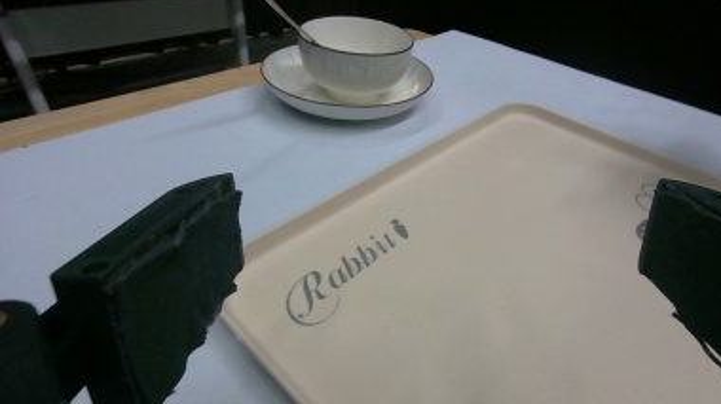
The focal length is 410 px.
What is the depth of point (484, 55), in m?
0.623
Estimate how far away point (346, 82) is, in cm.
38.6
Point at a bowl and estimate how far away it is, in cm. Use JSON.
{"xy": [359, 57], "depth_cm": 36.7}
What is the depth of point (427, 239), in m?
0.282
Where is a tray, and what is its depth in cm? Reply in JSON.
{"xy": [450, 289], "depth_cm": 24.9}
